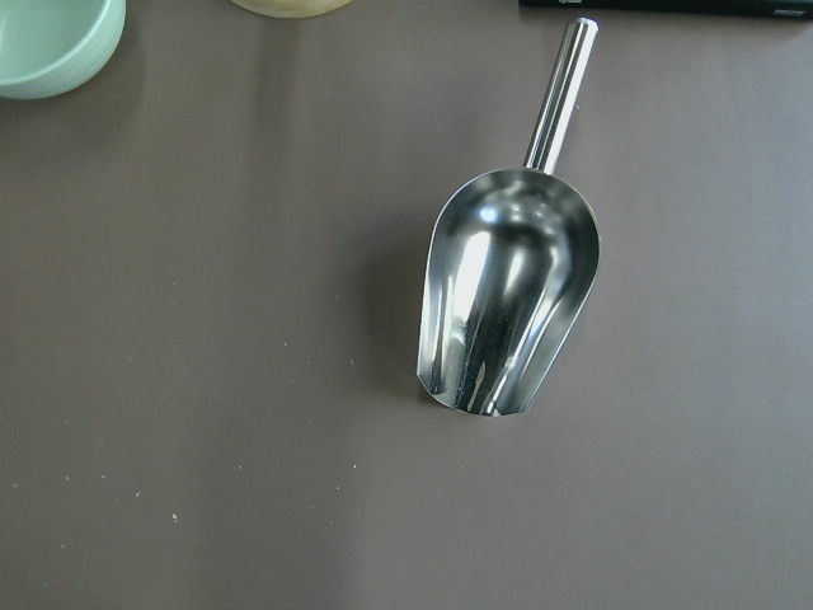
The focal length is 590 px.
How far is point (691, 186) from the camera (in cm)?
37.9
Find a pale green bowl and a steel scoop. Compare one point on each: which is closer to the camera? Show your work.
Pale green bowl: pixel (57, 43), depth: about 39.7 cm
Steel scoop: pixel (512, 263), depth: about 35.7 cm
Comparison: 35.7 < 39.7
Closer to the camera: steel scoop
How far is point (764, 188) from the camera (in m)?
0.377
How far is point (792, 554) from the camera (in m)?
0.343
